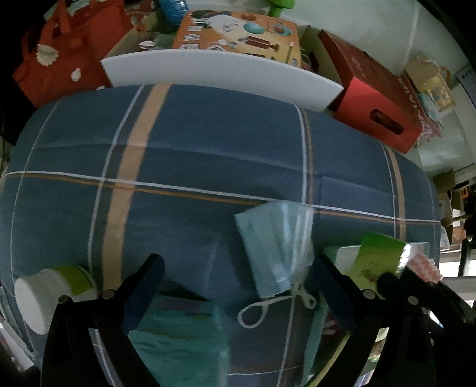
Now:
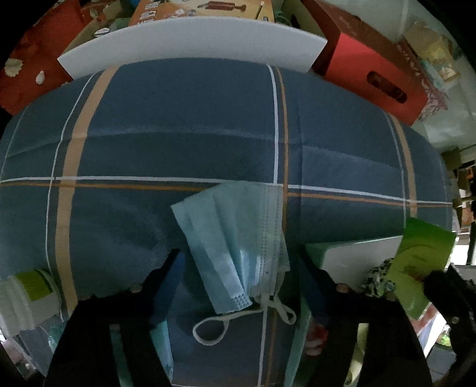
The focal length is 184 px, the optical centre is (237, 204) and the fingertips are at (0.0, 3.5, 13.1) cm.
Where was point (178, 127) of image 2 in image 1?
[228, 152]
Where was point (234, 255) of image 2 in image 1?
[280, 253]
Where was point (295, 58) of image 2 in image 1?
[316, 100]
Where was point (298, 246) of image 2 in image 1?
[318, 250]
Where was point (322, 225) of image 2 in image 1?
[335, 234]
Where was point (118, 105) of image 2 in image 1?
[176, 123]
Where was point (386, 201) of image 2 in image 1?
[382, 219]
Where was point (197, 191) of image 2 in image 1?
[254, 205]
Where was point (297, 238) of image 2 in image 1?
[316, 242]
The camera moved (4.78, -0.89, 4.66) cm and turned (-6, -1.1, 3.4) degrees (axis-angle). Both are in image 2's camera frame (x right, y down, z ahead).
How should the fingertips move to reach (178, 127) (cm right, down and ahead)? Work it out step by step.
Same point in image 1: (228, 152)
Lens distortion: too large to triangulate
Depth: about 14.5 cm
Right of the camera: about -5.2 cm
Down from the camera: about -6.8 cm
Offset = (right, down, depth) - fingertips = (-5.2, -6.8, 14.5) - (0.0, 3.5, 13.1) = (-5.2, -10.3, 1.4) cm
Would the fingertips close on that exact spot? no
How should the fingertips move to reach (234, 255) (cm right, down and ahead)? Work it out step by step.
Same point in image 1: (280, 253)
Lens distortion: small
With the camera's turn undone = (280, 253) rotated by (6, 1.1, -3.4) degrees = (285, 230)
Shift in x = 285 - 234 = 51 px
Pixels from centre = 285 - 237 = 48 px
Depth = (focal length * move right - pixels from centre * move ahead) / shift = (184 * 4.78 - 48 * 4.66) / 51 = (879.52 - 223.68) / 51 = 655.84 / 51 = 12.9 cm
Right of the camera = (x - centre x) * depth / focal length = (234 - 237) * 12.9 / 184 = -0.2 cm
Down from the camera = (y - centre y) * depth / focal length = (255 - 204) * 12.9 / 184 = 3.6 cm
Offset = (right, down, depth) - fingertips = (-0.2, 3.6, 12.9) - (0.0, 3.5, 13.1) = (-0.2, 0.1, -0.2) cm
Would the fingertips close on that exact spot? yes
